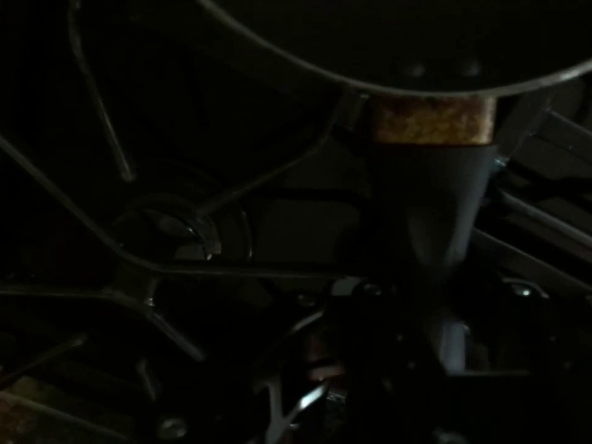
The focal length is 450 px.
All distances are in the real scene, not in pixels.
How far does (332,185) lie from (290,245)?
0.150 ft

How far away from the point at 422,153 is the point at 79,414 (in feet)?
1.136

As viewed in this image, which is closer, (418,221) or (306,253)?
(418,221)

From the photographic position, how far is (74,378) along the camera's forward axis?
307 millimetres

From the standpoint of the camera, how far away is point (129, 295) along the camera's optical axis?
8.92 inches

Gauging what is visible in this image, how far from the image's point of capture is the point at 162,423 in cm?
8.3

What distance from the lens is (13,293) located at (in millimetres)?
230

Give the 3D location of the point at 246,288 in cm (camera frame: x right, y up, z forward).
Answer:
(-2.9, -4.0, 27.9)

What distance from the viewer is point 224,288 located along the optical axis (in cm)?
27.8

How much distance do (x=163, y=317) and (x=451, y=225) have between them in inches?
6.13

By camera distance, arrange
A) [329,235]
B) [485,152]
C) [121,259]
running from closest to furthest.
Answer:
1. [485,152]
2. [121,259]
3. [329,235]

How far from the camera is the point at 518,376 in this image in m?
0.092

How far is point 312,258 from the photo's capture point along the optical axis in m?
0.269

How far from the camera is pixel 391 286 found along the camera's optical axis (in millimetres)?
129

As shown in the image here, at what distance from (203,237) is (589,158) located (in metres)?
0.195

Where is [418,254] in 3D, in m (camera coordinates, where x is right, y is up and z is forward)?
(0.040, -0.011, 0.145)

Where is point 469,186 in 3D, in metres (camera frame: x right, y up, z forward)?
(0.055, 0.011, 0.138)

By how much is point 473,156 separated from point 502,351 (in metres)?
0.058

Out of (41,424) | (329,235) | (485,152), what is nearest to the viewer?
(485,152)

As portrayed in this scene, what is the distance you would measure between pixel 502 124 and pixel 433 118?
0.086 meters

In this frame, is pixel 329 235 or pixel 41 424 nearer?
pixel 329 235

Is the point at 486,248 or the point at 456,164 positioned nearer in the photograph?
the point at 456,164

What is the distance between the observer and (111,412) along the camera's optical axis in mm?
357
